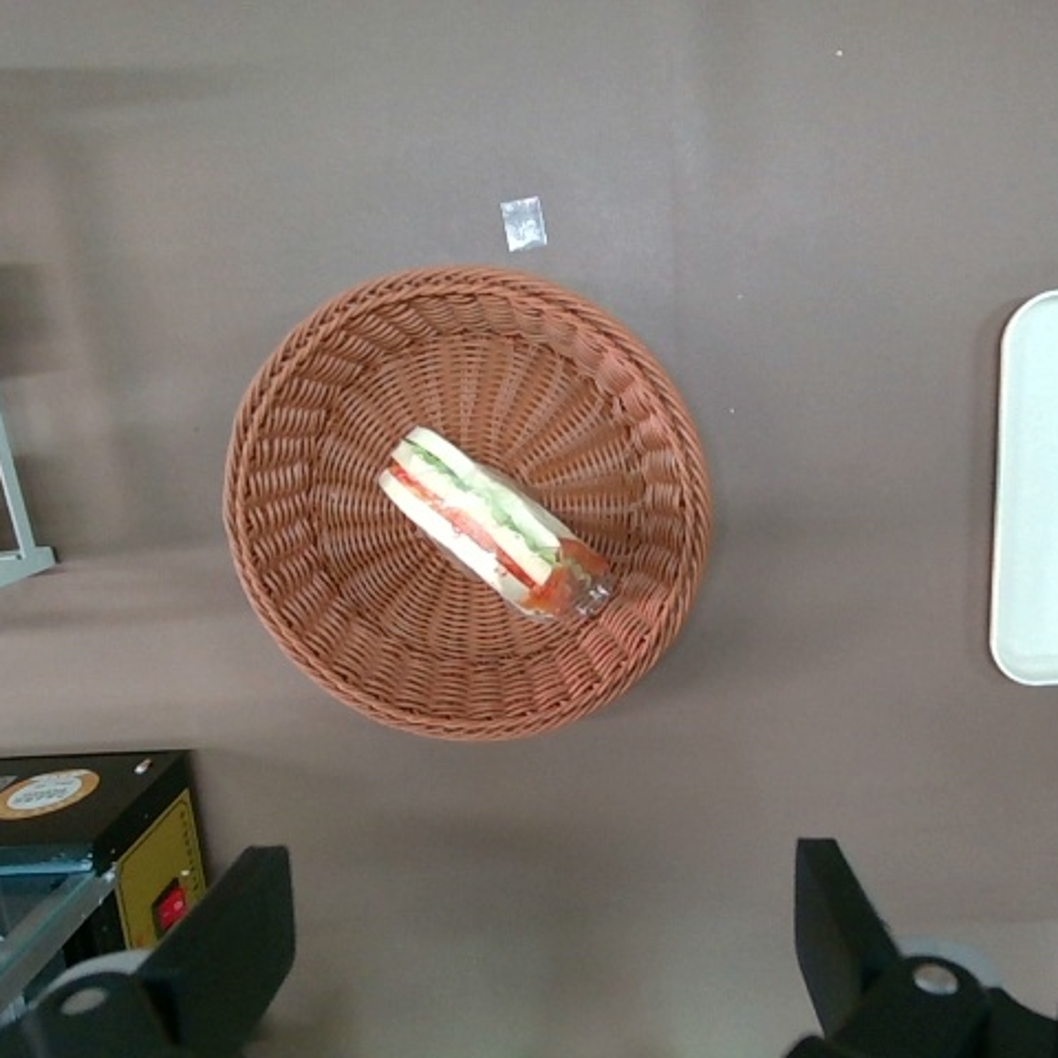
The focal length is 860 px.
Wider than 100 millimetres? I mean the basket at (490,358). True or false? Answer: true
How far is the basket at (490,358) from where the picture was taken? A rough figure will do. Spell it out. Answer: five hundred forty millimetres
